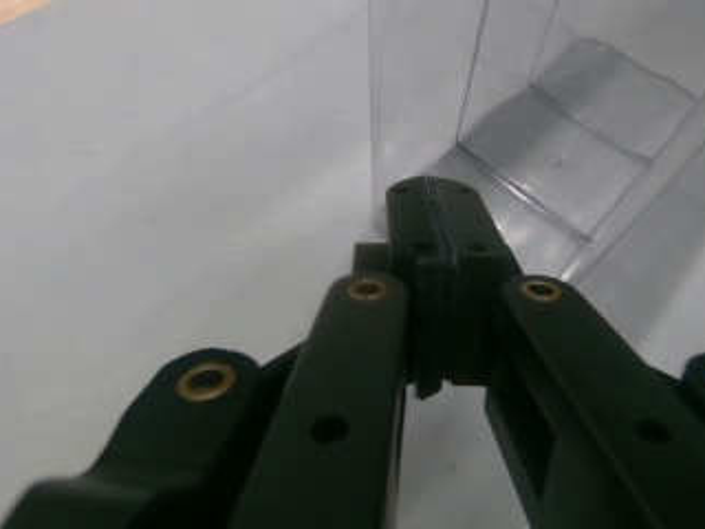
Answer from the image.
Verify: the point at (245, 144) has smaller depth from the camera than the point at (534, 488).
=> no
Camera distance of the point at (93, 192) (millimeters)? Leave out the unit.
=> 157
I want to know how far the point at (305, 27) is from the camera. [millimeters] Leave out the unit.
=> 195
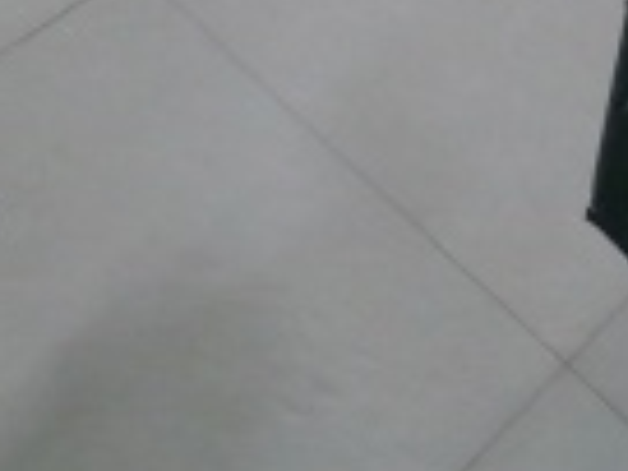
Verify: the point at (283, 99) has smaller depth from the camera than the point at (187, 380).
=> no
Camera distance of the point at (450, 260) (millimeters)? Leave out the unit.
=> 147
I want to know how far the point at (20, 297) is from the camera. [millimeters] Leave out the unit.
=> 137
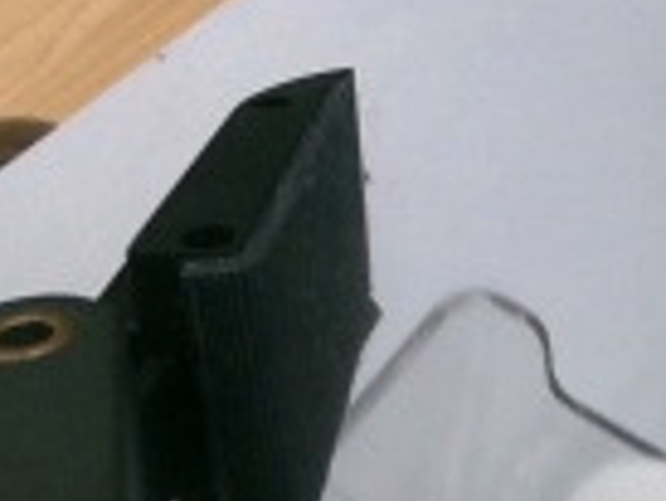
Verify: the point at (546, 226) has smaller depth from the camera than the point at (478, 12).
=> yes
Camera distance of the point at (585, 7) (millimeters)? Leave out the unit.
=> 353
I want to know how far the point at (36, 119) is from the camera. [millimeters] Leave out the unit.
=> 348
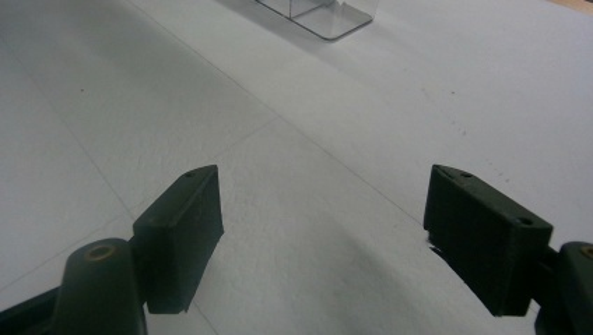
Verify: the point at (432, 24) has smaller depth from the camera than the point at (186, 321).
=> no
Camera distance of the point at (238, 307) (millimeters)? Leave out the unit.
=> 116
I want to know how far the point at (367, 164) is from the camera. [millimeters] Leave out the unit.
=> 162
